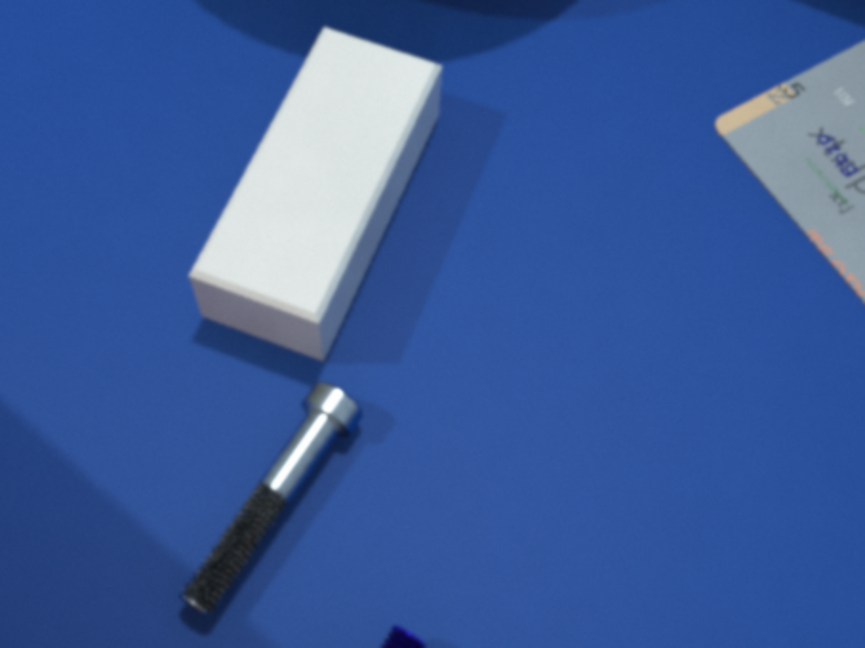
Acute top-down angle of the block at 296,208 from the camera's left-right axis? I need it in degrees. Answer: 69
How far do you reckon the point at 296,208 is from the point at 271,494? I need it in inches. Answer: 2.4
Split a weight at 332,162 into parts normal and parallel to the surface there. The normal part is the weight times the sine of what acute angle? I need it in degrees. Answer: 90
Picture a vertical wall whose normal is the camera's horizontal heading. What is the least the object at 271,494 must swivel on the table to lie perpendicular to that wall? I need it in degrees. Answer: 27
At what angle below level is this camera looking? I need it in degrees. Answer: 64
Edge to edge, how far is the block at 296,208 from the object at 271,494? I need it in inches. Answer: 0.3
